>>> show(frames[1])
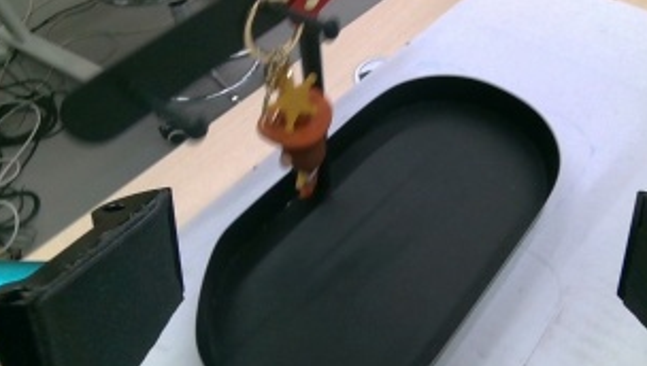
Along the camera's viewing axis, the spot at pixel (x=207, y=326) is 28.5 cm out.
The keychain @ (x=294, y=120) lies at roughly 24.1 cm from the camera.
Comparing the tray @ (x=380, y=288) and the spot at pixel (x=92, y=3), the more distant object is the spot at pixel (x=92, y=3).
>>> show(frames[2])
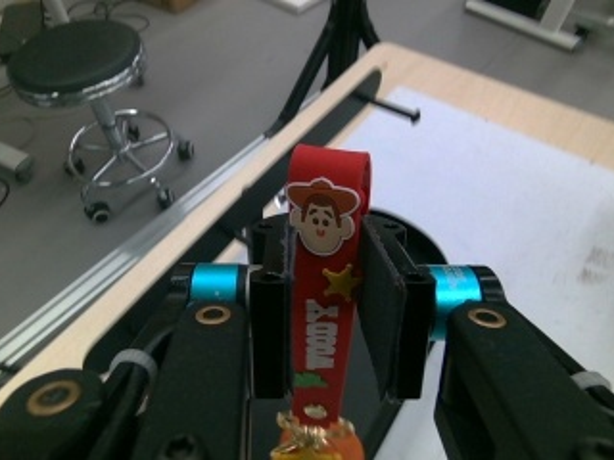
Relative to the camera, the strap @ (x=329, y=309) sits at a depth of 10.1 cm.
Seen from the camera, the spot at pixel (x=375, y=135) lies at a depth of 55.2 cm.
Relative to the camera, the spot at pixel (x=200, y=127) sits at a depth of 149.0 cm.
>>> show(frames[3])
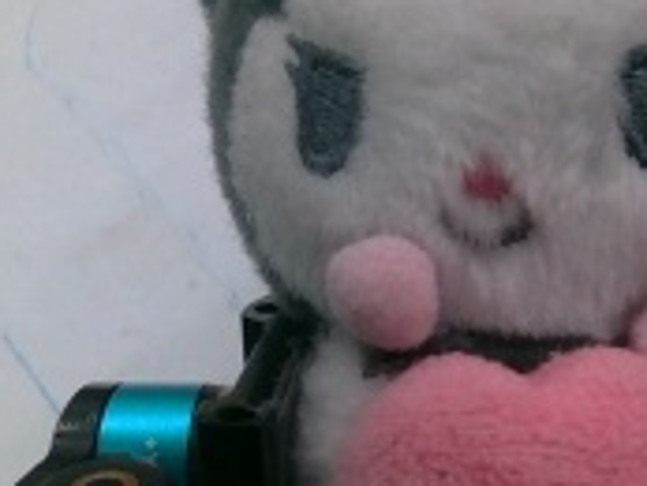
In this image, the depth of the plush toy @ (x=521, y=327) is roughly 6.3 cm.
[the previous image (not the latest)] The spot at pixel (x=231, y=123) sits 150.5 cm from the camera.
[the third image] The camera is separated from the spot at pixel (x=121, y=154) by 24.4 cm.
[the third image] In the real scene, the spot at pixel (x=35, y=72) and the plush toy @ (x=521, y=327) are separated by 23.4 cm, point to point.
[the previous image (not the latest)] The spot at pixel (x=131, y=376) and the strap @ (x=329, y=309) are 5.0 cm apart.
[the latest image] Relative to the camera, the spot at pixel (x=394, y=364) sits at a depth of 7.0 cm.
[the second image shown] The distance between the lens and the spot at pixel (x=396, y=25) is 193.4 cm.
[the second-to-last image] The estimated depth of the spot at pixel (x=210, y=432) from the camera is 4.8 cm.
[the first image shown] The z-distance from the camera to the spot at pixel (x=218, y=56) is 19.0 cm.
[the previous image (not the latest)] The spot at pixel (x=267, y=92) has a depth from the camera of 162.1 cm.
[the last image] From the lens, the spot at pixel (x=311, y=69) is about 6.6 cm away.
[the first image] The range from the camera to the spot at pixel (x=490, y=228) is 32.5 cm.
